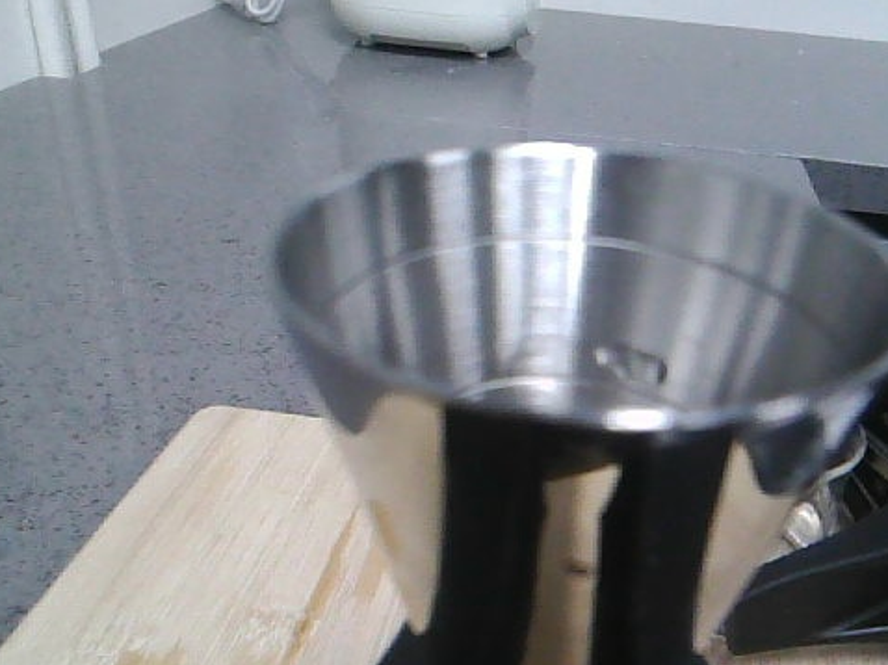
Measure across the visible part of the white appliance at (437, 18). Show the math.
Physical size ~ 19.1 cm
Edge pixels: (340, 18), (526, 18)
Size in pixels = 526 - 340 = 186 px
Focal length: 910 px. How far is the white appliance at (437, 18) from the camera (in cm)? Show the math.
Depth = focal length * physical size / size in pixels = 910 * 19.1 / 186 = 93.4 cm
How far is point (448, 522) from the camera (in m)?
0.066
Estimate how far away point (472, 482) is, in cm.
6.2
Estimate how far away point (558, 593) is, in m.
0.067
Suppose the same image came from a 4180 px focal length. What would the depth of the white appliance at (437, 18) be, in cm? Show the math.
Depth = focal length * physical size / size in pixels = 4180 * 19.1 / 186 = 429.2 cm
